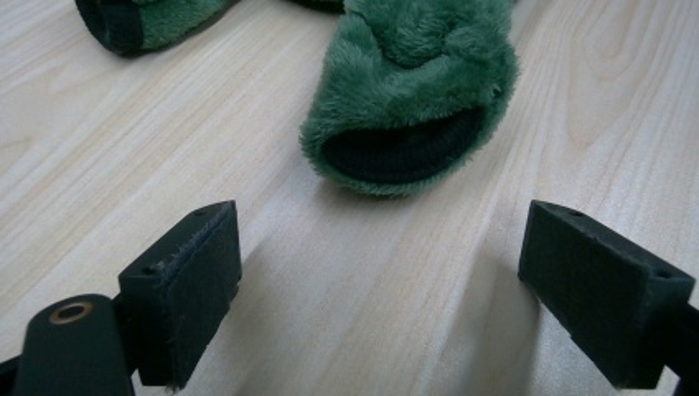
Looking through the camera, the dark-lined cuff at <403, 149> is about 102 mm away.
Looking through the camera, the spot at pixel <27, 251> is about 107 mm away.
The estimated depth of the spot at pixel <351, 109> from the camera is 92 mm.
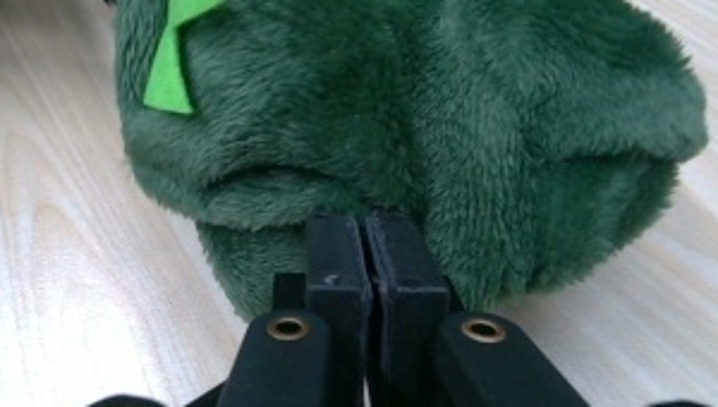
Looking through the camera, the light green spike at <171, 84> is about 109 mm away.
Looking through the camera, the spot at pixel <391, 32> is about 120 mm away.
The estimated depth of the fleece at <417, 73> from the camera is 123 mm.
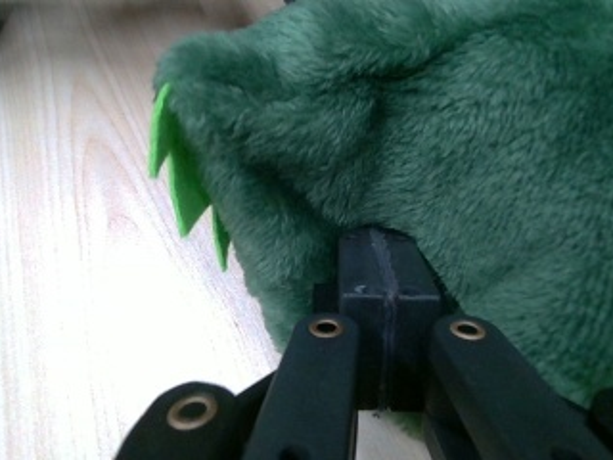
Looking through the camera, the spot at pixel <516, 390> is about 55 mm away.
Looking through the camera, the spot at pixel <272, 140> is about 103 mm away.
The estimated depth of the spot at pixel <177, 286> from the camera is 138 mm.
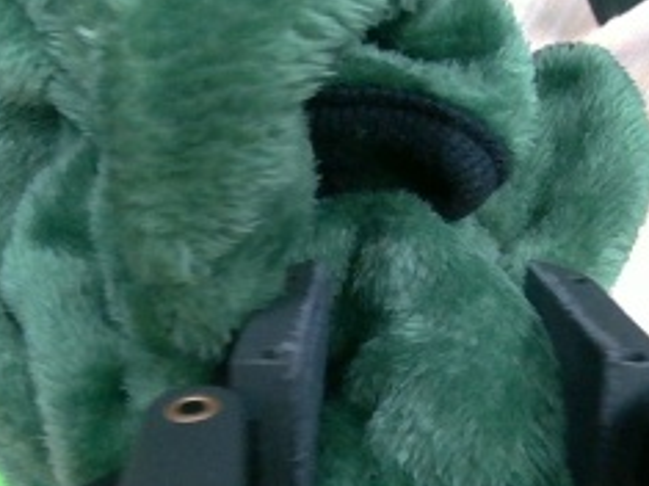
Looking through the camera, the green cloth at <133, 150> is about 87 mm away.
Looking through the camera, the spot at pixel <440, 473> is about 72 mm away.
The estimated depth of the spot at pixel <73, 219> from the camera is 101 mm.
